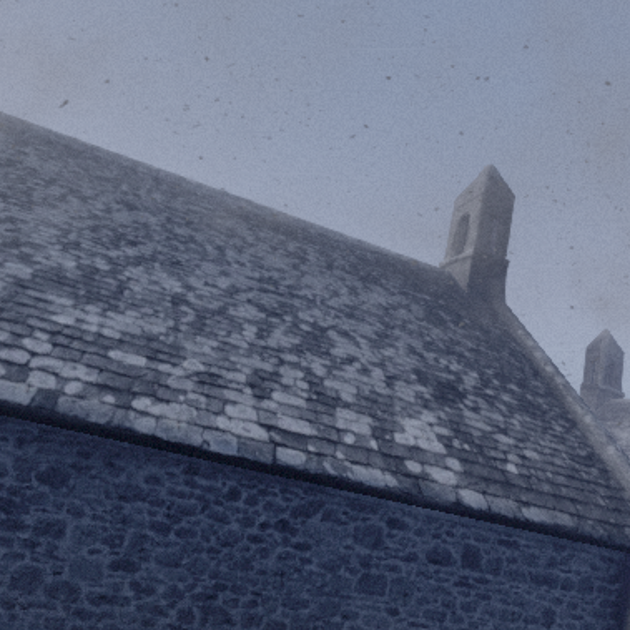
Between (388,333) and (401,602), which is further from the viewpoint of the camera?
(388,333)

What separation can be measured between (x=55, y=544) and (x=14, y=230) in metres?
5.45

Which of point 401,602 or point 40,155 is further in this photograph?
point 40,155

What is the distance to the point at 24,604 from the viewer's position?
642 centimetres

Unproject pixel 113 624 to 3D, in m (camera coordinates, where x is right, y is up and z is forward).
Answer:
(-2.45, -3.77, 6.69)

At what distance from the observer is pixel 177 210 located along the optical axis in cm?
1265

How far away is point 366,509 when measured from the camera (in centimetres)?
792

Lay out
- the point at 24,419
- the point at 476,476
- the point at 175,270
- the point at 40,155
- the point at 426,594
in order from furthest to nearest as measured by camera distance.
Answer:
the point at 40,155
the point at 175,270
the point at 476,476
the point at 426,594
the point at 24,419

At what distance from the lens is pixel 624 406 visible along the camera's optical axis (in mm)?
28486

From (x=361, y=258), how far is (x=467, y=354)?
13.4ft

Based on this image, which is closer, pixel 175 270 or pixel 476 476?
pixel 476 476

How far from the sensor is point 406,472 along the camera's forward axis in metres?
8.32

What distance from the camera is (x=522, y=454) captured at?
32.9 feet

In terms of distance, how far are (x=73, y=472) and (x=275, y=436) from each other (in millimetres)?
2665

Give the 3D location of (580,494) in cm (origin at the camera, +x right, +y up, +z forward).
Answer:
(481, -322, 975)

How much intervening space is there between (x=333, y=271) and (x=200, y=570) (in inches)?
304

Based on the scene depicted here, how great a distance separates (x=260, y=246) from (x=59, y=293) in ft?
17.2

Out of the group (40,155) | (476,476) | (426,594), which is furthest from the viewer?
(40,155)

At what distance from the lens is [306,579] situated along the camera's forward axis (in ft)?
24.7

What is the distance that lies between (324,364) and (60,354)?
4.41m

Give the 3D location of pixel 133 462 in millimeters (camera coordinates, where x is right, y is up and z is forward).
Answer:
(-2344, -1905, 6996)

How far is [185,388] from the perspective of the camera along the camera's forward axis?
7871 mm

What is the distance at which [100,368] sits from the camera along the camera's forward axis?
751 centimetres
